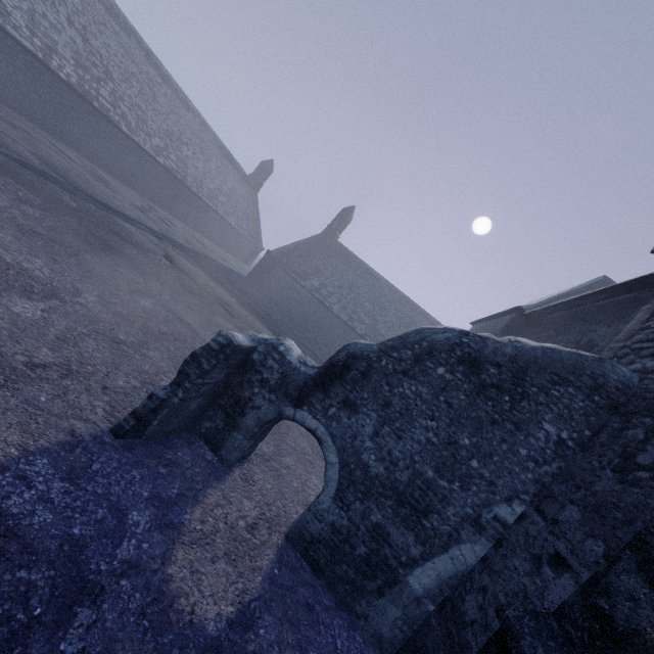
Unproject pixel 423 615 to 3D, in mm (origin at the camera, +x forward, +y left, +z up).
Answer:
(4004, -1182, -3535)

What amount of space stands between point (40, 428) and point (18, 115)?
71.5ft

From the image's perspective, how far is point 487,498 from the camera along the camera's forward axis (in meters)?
4.04

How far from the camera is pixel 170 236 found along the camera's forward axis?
18891 mm

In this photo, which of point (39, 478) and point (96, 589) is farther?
point (39, 478)

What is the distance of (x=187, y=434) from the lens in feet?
16.1

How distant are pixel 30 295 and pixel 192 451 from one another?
3.46 meters

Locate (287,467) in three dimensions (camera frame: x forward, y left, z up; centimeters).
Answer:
(624, 75, -268)

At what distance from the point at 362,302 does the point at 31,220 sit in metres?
25.7

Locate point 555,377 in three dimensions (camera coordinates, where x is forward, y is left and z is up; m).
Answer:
(4.08, -2.85, -0.63)

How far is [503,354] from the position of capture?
14.0 feet

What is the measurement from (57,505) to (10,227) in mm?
6225

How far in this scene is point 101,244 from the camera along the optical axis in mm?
9258

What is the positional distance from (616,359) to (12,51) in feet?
84.7

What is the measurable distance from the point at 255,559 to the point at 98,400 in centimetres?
279

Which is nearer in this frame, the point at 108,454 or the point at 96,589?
the point at 96,589

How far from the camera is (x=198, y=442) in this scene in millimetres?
4930

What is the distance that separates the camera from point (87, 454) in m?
3.44

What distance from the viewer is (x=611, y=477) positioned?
10.6 ft

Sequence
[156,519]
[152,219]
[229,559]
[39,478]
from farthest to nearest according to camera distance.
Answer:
[152,219] > [229,559] > [156,519] > [39,478]

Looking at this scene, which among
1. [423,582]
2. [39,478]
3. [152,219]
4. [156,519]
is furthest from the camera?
[152,219]

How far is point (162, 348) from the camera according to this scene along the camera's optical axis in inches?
261

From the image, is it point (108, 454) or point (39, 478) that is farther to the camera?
point (108, 454)
